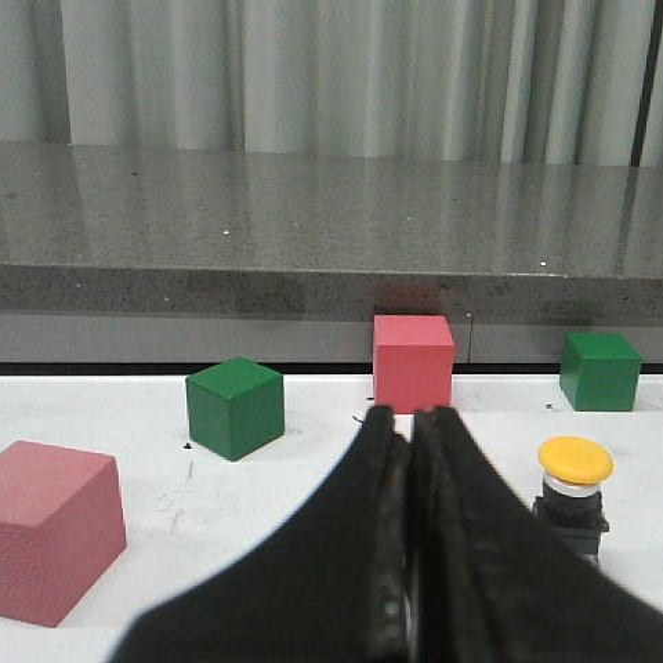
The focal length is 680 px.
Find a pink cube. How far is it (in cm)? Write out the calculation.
Pixel: (49, 500)
Opposite edges: (51, 446), (51, 625)
Apparent span = 625 - 446 = 179 px
Actual span ≈ 8.8 cm
Depth = focal length * actual span / apparent span = 680 * 8.8 / 179 = 33.4 cm
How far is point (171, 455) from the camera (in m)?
0.47
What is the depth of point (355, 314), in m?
0.57
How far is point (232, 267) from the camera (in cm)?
55.6
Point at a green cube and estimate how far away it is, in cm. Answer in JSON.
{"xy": [235, 397], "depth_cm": 44.9}
